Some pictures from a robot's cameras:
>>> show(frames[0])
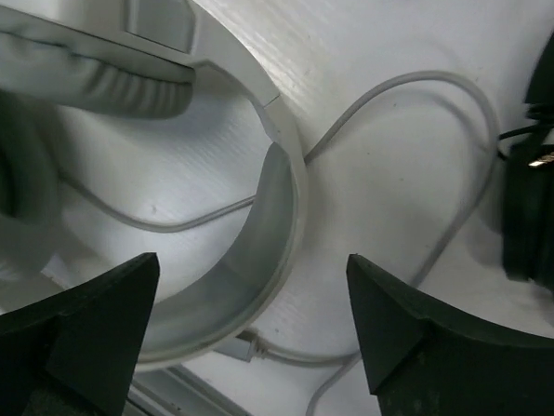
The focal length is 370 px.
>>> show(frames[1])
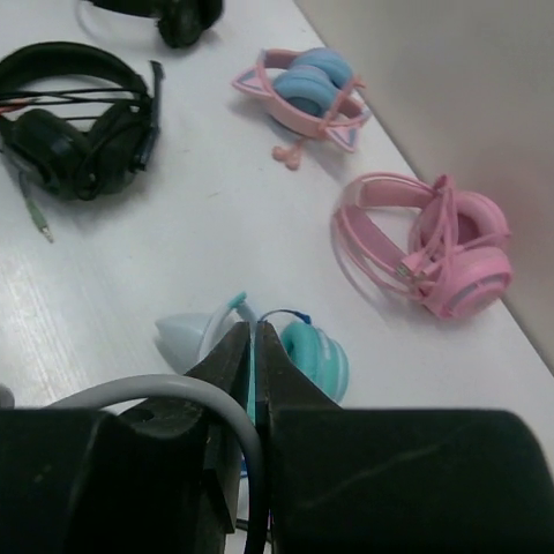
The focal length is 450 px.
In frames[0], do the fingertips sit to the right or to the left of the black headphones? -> left
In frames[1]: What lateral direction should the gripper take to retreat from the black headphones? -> right
